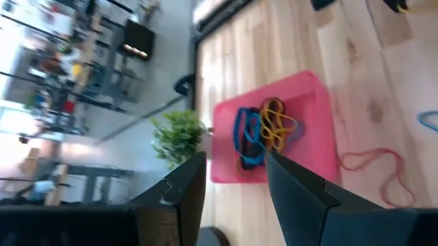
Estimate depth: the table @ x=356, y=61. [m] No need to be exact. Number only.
0.4
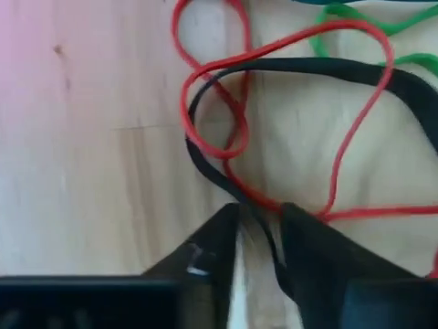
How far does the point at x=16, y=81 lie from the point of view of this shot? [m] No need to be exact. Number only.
0.1
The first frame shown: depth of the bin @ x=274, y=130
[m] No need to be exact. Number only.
0.4
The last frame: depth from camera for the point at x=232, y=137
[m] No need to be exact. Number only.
0.1
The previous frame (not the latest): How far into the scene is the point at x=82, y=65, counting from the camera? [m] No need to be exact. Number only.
3.3
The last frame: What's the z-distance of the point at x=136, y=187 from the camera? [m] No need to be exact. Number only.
0.1
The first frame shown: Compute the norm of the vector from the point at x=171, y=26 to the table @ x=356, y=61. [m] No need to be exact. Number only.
3.3
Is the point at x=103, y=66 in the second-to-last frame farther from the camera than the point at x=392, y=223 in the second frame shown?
yes
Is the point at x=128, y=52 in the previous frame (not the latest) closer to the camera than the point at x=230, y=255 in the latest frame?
no
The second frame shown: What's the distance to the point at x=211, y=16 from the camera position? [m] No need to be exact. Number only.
0.1
